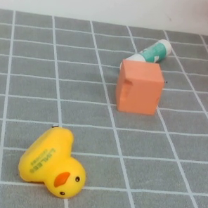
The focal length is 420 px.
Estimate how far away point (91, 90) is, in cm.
43.4
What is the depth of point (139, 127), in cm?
39.3
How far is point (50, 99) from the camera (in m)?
0.41
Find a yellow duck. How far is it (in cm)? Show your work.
Location: (53, 166)
Edges: (29, 147), (85, 174)
Apparent span = √((85 − 29)² + (174 − 147)²) = 62 px
Real span ≈ 4.6 cm
Depth = focal length × real span / apparent span = 420 × 4.6 / 62 = 31.2 cm
